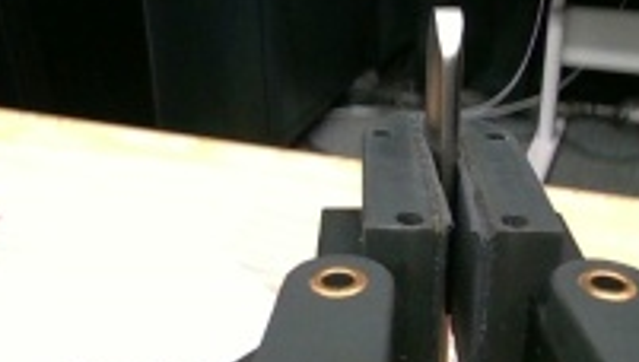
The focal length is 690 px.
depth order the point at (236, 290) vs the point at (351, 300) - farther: the point at (236, 290)
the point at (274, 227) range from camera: 42.8 centimeters
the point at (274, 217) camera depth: 43.8 centimeters
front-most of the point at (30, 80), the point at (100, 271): the point at (100, 271)
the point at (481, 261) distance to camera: 7.7 centimeters
